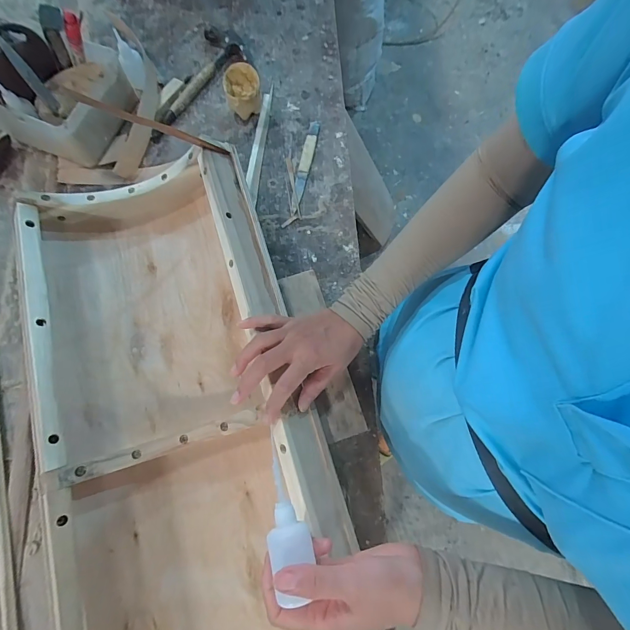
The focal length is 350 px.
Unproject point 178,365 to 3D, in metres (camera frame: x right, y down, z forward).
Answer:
(-0.181, 0.067, 0.459)

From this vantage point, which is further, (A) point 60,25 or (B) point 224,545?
(A) point 60,25

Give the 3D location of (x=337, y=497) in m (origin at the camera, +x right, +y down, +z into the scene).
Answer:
(0.023, 0.187, 0.354)

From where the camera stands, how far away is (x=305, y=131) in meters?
0.569

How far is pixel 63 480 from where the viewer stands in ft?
1.168

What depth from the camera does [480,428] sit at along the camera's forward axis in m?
0.259

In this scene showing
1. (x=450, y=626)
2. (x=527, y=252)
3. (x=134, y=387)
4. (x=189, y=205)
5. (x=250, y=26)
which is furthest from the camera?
(x=250, y=26)

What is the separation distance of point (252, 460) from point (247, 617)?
164 mm

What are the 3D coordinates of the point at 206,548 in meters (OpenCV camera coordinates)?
(-0.127, 0.272, 0.403)

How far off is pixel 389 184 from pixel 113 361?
137.2 centimetres

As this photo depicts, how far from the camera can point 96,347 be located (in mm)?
449

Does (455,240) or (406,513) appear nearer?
(455,240)

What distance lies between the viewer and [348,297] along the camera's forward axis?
0.391 m

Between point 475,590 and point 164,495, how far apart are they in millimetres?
339

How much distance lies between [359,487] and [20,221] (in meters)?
0.532

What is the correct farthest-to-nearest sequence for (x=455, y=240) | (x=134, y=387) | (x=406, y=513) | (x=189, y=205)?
1. (x=406, y=513)
2. (x=189, y=205)
3. (x=134, y=387)
4. (x=455, y=240)

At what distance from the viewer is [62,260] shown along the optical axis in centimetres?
47.0

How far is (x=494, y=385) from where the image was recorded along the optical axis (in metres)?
0.247

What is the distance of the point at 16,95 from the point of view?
0.478 metres

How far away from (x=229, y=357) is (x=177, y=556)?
23.5cm

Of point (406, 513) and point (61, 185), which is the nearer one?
point (61, 185)

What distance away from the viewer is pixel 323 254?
1.698 feet

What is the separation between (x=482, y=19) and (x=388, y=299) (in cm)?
220.8
